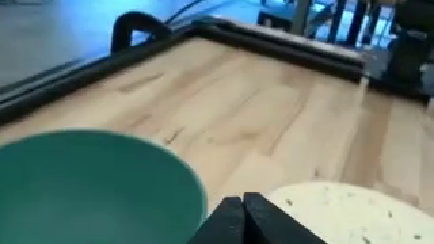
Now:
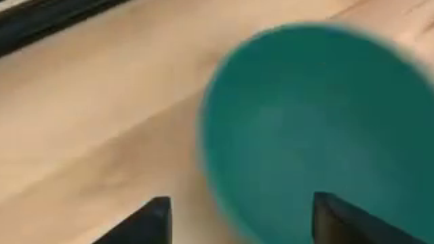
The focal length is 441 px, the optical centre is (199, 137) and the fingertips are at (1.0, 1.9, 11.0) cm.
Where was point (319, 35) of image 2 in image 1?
[55, 139]
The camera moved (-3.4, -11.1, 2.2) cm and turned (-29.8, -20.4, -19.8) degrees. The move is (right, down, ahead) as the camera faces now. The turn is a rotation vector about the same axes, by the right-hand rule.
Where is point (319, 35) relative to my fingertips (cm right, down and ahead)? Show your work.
In image 1: (55, 139)
Lens distortion: small
With the camera's turn undone = (55, 139) rotated by (29.8, 20.4, 19.8) degrees = (260, -133)
Disparity in y = -133 - 35 = -168 px
Pixels from centre = -133 - 137 = -270 px
Depth = (focal length * move down - pixels from centre * move ahead) / disparity = (441 * (-11.1) - (-270) * 2.2) / (-168) = (-4895.1 - (-594)) / (-168) = -4301.1 / (-168) = 25.6 cm
Right of the camera = (x - centre x) * depth / focal length = (319 - 199) * 25.6 / 441 = 7.0 cm
Down from the camera = (y - centre y) * depth / focal length = (35 - 137) * 25.6 / 441 = -5.9 cm
From the fingertips = (right, down, depth) - fingertips = (7.0, -5.9, 25.6) - (1.0, 1.9, 11.0) = (6.0, -7.8, 14.6) cm
Would closing now pinch that exact spot? no
